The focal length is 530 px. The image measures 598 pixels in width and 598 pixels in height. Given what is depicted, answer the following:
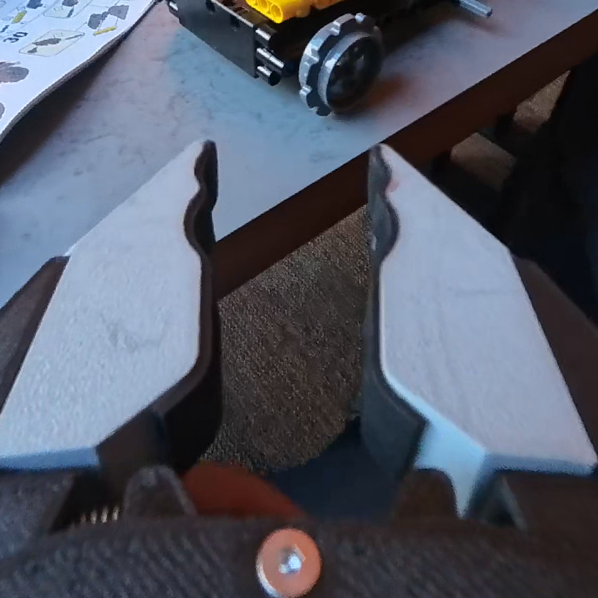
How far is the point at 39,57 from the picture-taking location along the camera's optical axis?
22.2cm

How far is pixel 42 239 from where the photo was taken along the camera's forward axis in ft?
0.586

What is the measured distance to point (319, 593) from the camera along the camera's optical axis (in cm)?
5.4

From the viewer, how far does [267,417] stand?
2.801 ft

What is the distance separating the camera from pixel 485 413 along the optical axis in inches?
2.83

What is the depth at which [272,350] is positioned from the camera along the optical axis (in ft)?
2.974

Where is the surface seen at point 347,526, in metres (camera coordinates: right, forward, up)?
(0.005, 0.058, -0.022)

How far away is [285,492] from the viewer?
23.7 cm

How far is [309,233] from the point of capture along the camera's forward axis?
0.663 ft

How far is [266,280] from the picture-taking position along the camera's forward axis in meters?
0.973
